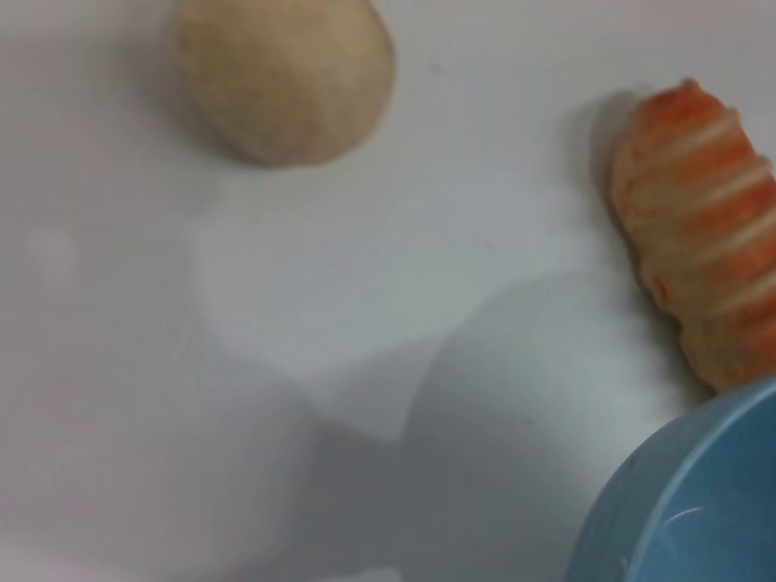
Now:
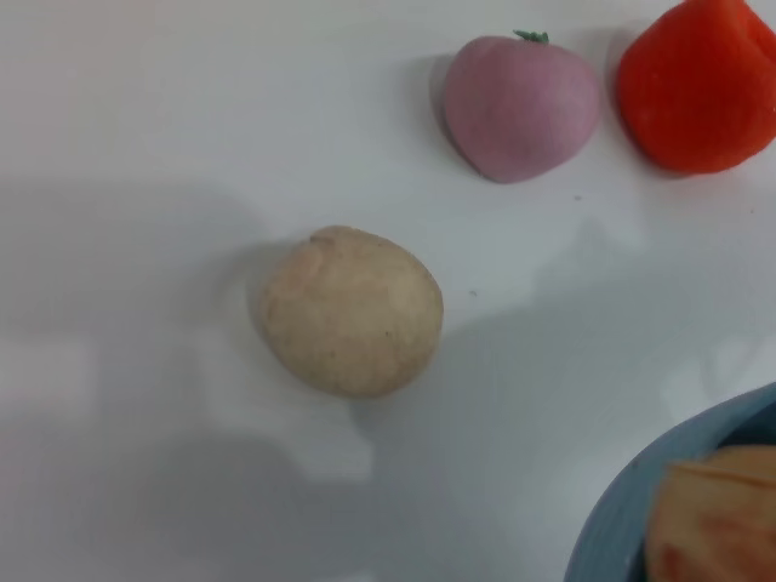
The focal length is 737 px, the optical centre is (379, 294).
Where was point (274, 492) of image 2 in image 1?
[192, 265]
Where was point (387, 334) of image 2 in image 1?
[323, 71]
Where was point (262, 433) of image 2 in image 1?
[179, 198]
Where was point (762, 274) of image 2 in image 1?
[756, 84]
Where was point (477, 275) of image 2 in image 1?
[440, 49]
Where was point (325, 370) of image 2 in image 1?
[249, 114]
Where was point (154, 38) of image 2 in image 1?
out of view
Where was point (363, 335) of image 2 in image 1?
[293, 68]
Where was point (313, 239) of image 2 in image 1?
out of view
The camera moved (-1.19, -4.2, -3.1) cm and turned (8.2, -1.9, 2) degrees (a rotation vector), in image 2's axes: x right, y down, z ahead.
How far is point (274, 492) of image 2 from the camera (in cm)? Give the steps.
Same point in image 1: (192, 265)
Lens distortion: small
Without the rotation = (192, 265) rotated by (-8.2, 1.9, -2) degrees = (218, 377)
Shift in y = 377 − 492 = -115 px
Pixels from centre = 377 − 294 = 83 px
Depth = (focal length × move down − pixels from centre × move ahead) / shift = (737 × (-4.2) − 83 × (-3.1)) / (-115) = (-3095.4 − (-257.3)) / (-115) = -2838.1 / (-115) = 24.7 cm
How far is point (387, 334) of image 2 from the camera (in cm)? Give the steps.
Same point in image 1: (323, 71)
Lens distortion: small
Without the rotation = (323, 71) rotated by (-8.2, 1.9, -2) degrees = (343, 184)
Shift in y = 184 − 334 = -150 px
Pixels from centre = 184 − 294 = -110 px
Depth = (focal length × move down − pixels from centre × move ahead) / shift = (737 × (-4.2) − (-110) × (-3.1)) / (-150) = (-3095.4 − 341) / (-150) = -3436.4 / (-150) = 22.9 cm
